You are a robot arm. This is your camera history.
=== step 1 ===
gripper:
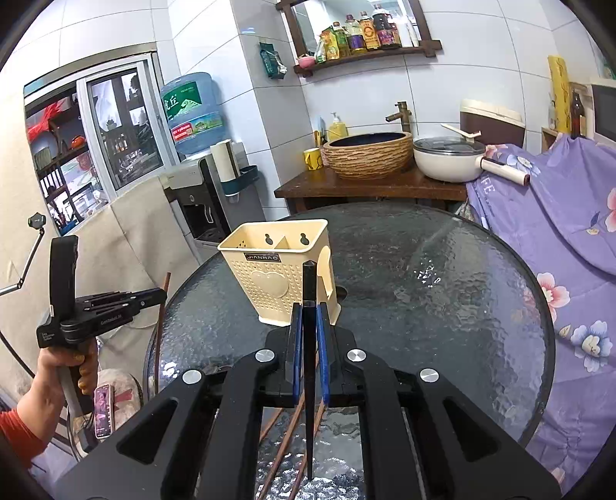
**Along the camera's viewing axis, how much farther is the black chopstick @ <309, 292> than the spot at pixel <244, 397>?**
6.7 cm

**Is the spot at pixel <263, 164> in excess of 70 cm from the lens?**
yes

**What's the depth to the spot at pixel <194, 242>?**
123.4 cm

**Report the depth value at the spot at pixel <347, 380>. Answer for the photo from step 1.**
6.7 cm

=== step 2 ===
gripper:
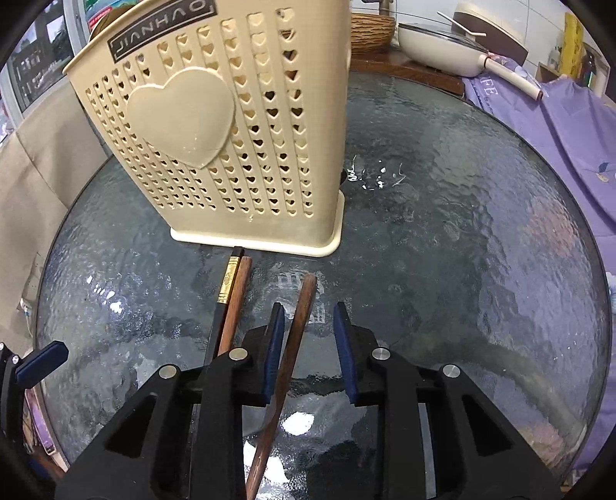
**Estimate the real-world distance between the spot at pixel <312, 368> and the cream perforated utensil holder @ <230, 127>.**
12.4 cm

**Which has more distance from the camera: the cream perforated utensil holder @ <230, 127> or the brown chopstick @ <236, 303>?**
the brown chopstick

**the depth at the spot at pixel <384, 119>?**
26.0 cm

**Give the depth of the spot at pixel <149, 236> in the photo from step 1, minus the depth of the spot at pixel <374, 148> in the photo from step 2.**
78.4 cm

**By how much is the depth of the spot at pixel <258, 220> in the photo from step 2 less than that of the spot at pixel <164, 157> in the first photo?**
90.8 cm

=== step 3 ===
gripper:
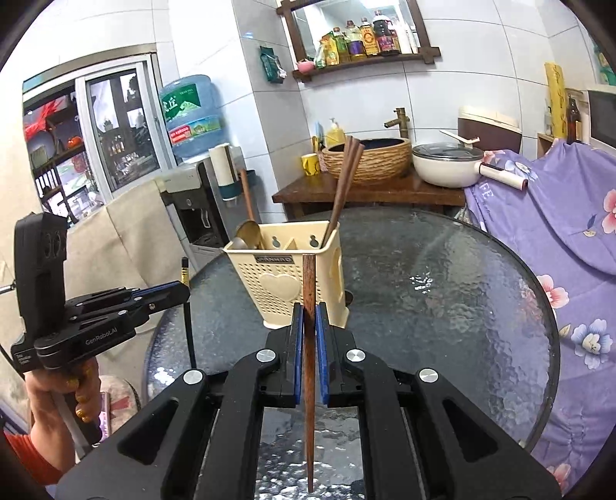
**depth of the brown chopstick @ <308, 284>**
12.4 cm

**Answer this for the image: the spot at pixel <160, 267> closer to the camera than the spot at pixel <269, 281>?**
no

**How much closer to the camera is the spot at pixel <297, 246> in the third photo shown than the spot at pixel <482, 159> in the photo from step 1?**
22.6 cm

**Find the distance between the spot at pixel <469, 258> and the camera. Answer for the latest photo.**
39.9 cm

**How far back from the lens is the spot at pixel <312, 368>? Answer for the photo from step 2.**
11.8 cm

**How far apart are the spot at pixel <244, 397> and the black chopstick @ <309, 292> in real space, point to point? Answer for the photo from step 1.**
7.2 cm

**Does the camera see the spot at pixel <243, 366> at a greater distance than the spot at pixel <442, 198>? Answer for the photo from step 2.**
no

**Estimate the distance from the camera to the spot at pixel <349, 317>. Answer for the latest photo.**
36.1 cm

